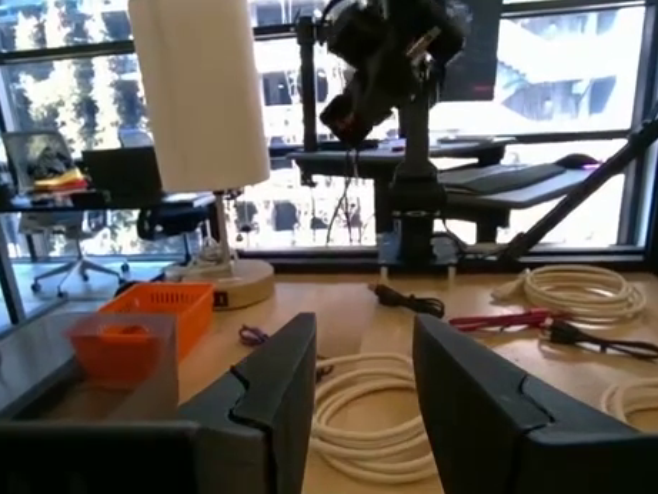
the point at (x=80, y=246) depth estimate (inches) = 141.0
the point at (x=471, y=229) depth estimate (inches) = 40.4
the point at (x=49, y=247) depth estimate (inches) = 143.8
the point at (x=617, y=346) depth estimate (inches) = 19.1
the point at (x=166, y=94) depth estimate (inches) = 22.6
